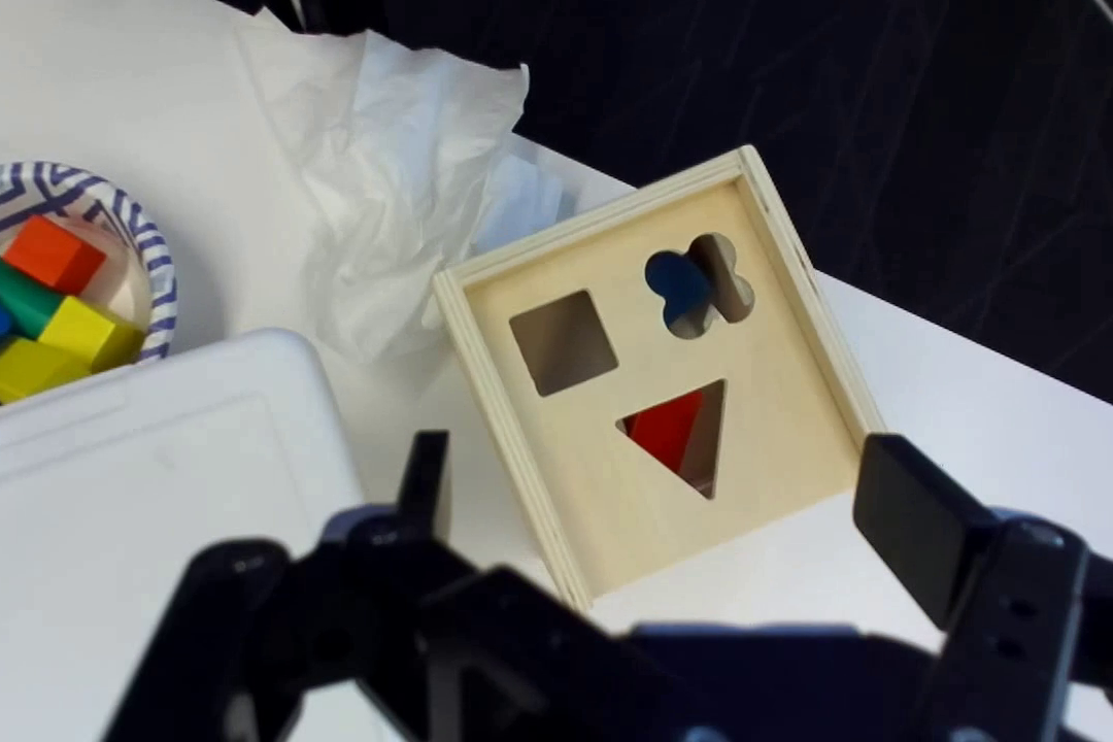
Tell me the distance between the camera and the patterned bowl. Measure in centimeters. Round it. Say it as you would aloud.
forty centimetres
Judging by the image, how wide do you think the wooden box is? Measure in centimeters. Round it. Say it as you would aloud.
fourteen centimetres
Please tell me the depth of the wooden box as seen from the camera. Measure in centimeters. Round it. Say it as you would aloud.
thirty centimetres
